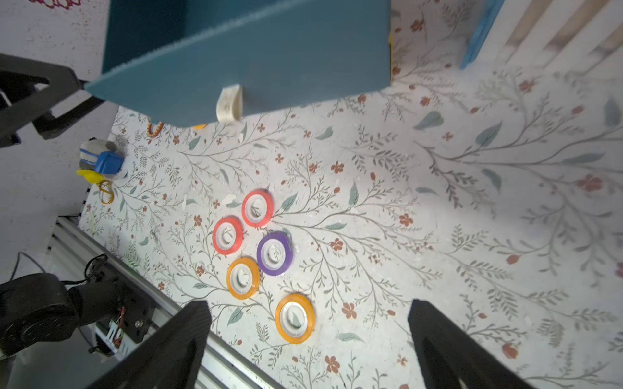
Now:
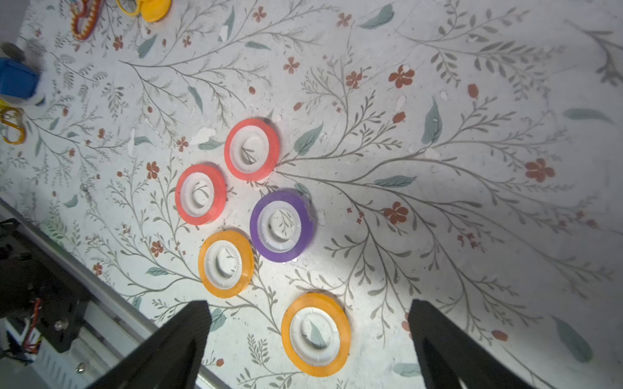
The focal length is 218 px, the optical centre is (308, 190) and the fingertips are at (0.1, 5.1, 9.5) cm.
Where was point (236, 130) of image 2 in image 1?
[248, 196]
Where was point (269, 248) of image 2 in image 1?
[268, 268]
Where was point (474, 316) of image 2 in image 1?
[378, 303]
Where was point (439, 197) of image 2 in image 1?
[358, 235]
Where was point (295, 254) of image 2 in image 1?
[282, 271]
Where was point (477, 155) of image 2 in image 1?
[376, 211]
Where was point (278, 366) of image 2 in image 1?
[274, 341]
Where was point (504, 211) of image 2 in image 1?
[390, 242]
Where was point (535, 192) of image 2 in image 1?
[404, 231]
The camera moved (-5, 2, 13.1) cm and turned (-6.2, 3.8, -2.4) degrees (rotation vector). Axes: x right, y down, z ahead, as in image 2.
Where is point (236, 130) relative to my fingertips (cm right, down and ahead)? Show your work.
In image 1: (248, 196)
Lens distortion: small, but non-square pixels can throw off triangulation
Depth ≈ 19.9 cm
Right of the camera ≈ -6.7 cm
Down from the camera ≈ -5.1 cm
Offset = (right, down, depth) - fingertips = (-6.7, -5.1, 19.9) - (0.1, 5.1, 9.5) = (-6.8, -10.2, 10.4) cm
Is that point where the fingertips would close? no
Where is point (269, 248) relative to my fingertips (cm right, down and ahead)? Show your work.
In image 1: (268, 268)
Lens distortion: small, but non-square pixels can throw off triangulation
Depth ≈ 18.4 cm
Right of the camera ≈ -3.3 cm
Down from the camera ≈ 4.6 cm
Offset = (right, down, depth) - fingertips = (-3.3, 4.6, 18.4) - (0.1, 5.1, 9.5) = (-3.4, -0.5, 8.9) cm
Is that point where the fingertips would close? no
